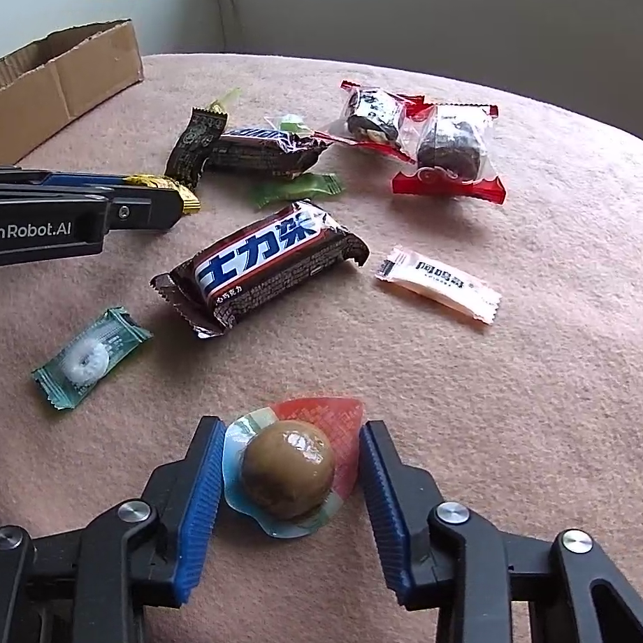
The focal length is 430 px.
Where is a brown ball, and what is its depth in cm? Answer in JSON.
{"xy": [290, 458], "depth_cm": 10.9}
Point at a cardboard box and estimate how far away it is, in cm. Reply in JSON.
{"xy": [22, 98], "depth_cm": 24.9}
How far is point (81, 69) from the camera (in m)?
0.28
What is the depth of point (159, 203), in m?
0.18
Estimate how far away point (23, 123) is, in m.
0.26
